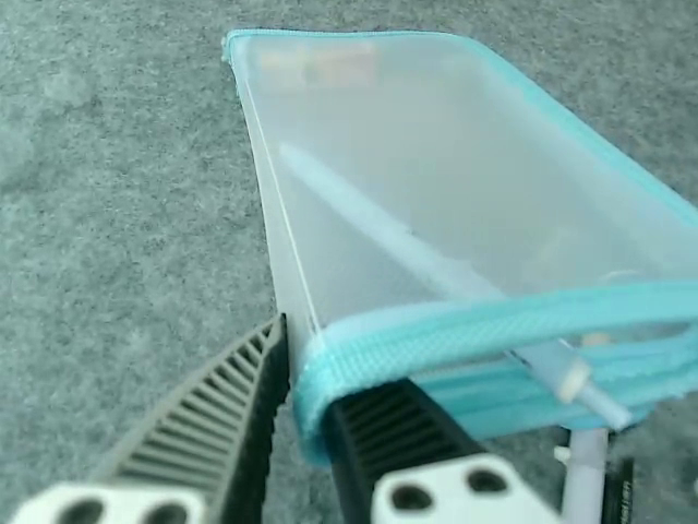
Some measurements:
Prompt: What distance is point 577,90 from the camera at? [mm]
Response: approximately 267 mm

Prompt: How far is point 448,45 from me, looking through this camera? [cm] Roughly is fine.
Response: approximately 27 cm

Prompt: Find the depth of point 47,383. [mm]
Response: approximately 181 mm

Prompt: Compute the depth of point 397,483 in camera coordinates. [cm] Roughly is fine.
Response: approximately 7 cm

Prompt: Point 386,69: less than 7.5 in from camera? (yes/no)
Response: no

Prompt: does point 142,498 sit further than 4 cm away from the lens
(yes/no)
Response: yes

